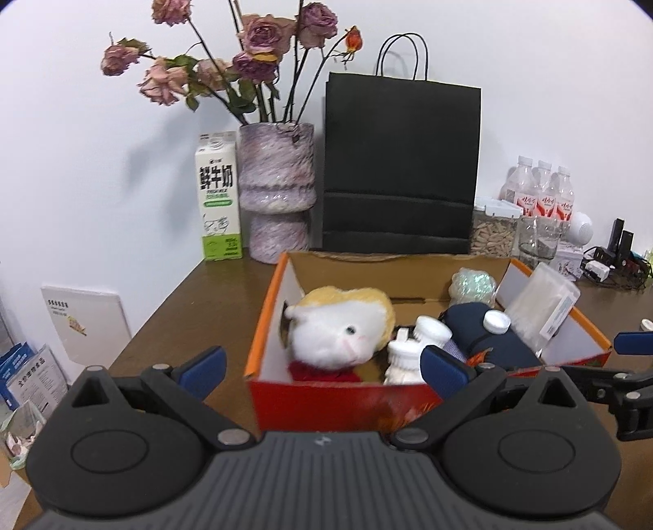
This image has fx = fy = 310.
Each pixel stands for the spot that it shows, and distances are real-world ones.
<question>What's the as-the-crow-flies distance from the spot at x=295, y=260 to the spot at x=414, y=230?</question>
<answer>22.0 cm</answer>
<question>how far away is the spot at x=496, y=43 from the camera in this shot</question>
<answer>41.9 cm</answer>
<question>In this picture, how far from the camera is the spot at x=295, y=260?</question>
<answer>39.0 cm</answer>
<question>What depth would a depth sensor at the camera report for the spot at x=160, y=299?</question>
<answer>71.3 cm</answer>
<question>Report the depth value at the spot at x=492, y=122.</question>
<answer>50.0 cm</answer>
